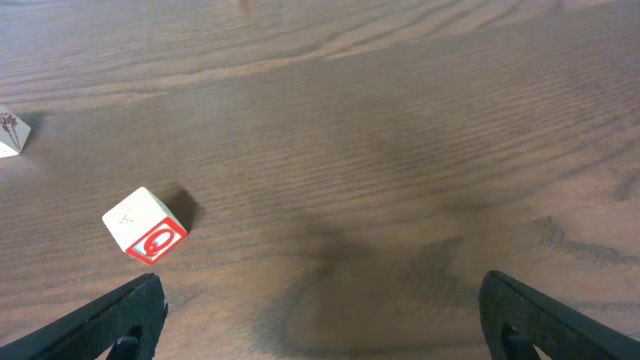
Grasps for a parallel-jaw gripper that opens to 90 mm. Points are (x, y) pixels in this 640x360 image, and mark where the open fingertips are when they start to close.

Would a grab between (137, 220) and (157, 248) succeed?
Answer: No

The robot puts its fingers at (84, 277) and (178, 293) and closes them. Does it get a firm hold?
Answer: No

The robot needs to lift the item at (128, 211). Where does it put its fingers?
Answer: [[116, 259], [186, 202]]

